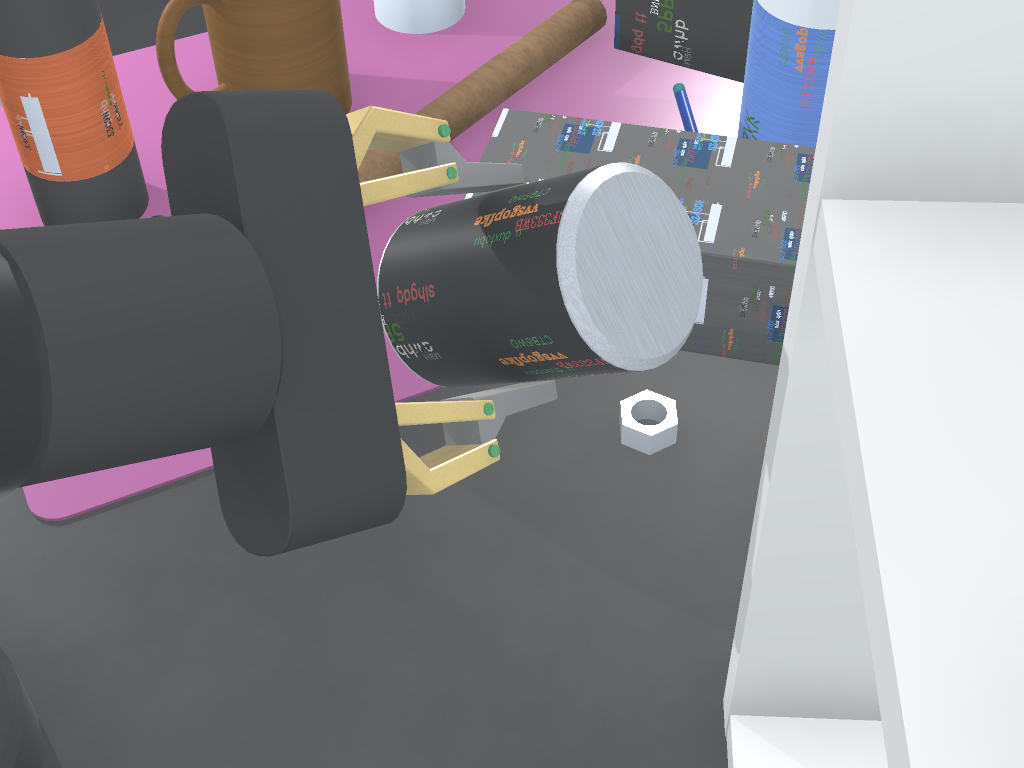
Judging by eye, the can located at 543,281 is 47.1 cm from the camera.
The z-distance from the camera to pixel 823,707 is 52.3 cm.
The range from the camera to the nut located at 648,410 is 65.6 cm.
Looking through the camera, the mug located at 264,46 is about 77.0 cm away.
Pixel 271,419 has a depth from the camera of 42.4 cm.
Depth-wise, of pixel 579,123 and pixel 19,616, the nearer is pixel 19,616.
